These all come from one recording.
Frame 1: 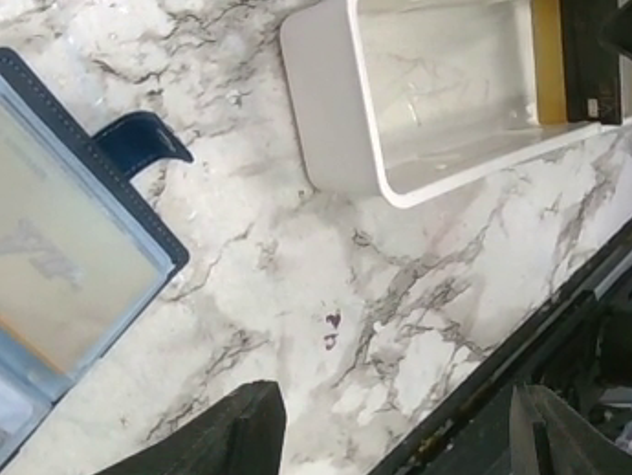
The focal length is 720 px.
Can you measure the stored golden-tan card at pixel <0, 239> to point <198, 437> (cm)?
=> 18.1cm.
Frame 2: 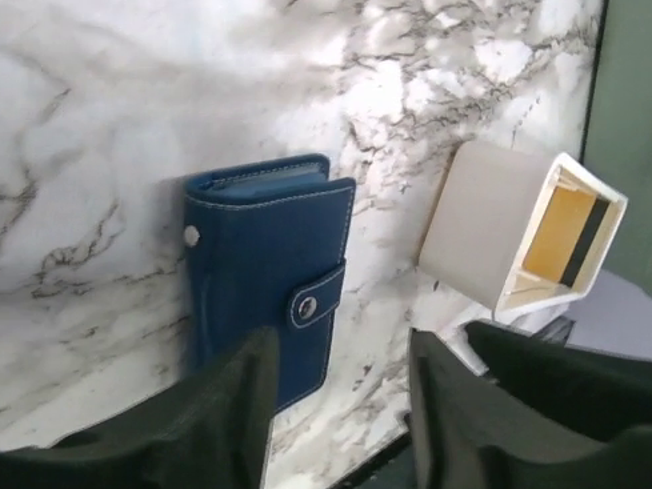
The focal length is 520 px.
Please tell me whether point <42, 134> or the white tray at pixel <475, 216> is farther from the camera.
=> The white tray at pixel <475, 216>.
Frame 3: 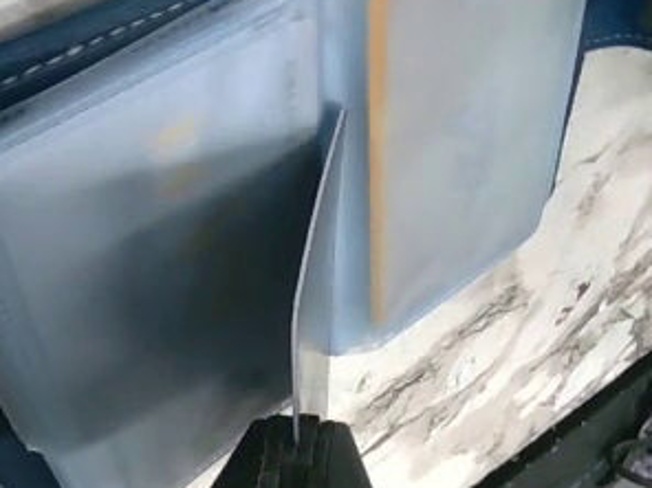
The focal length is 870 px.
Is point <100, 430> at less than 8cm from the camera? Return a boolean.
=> False
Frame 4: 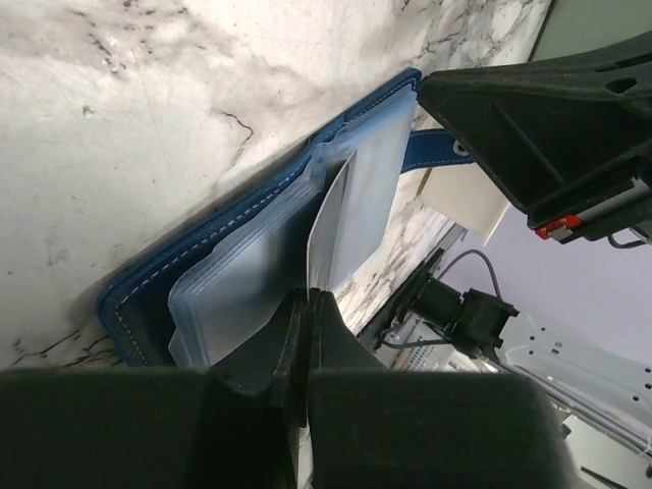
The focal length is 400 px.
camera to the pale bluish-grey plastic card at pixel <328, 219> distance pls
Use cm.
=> 15.5cm.
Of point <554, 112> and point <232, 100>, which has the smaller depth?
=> Point <232, 100>.
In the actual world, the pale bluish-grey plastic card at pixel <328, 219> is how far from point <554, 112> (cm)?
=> 10.6cm.
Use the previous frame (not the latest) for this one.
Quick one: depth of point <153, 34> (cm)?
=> 11.7cm.
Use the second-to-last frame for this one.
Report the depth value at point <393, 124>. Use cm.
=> 15.4cm.
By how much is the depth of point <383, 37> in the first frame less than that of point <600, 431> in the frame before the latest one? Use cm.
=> 6.1cm.
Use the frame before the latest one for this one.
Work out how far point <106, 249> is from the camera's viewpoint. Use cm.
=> 12.2cm.
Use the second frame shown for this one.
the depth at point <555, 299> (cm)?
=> 38.2cm.
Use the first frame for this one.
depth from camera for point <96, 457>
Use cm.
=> 29.9cm.
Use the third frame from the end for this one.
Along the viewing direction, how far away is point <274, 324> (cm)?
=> 20.7cm.
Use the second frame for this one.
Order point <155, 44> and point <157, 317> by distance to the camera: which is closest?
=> Point <155, 44>.
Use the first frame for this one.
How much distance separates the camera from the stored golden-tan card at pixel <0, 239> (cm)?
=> 26.5cm.
